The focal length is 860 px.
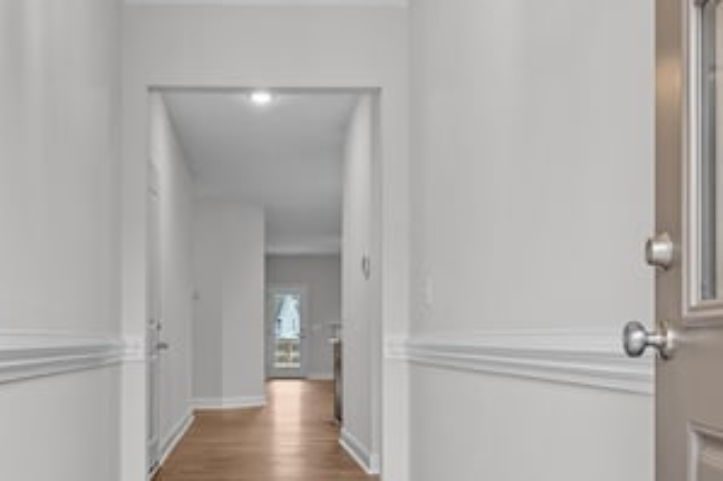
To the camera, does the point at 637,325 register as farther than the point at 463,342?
No

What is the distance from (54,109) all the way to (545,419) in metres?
1.68

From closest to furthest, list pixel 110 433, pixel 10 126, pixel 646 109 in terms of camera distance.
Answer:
pixel 646 109, pixel 10 126, pixel 110 433

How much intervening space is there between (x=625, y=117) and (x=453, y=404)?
1648mm

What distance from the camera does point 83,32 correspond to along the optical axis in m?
3.07

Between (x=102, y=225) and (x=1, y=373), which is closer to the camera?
(x=1, y=373)

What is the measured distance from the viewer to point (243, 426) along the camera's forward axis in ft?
25.6

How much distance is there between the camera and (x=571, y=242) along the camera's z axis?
6.63 ft

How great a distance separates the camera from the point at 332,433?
24.0ft

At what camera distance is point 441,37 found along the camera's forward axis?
346 cm

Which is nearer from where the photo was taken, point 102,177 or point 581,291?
point 581,291

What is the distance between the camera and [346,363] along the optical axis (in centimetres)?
669

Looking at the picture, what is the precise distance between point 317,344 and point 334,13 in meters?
12.5

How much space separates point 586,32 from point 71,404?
1.92 metres

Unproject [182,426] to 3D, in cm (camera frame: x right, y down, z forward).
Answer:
(-155, 161, 719)

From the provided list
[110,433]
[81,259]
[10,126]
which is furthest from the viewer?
[110,433]

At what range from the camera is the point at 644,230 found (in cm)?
167

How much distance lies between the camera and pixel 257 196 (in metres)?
9.75

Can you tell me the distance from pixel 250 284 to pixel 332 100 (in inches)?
200

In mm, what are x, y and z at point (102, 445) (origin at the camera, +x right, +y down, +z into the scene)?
(-1052, 835, 3340)

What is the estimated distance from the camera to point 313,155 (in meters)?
7.55

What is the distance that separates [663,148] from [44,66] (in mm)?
1835

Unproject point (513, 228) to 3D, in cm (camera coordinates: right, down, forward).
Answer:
(42, -3, 247)
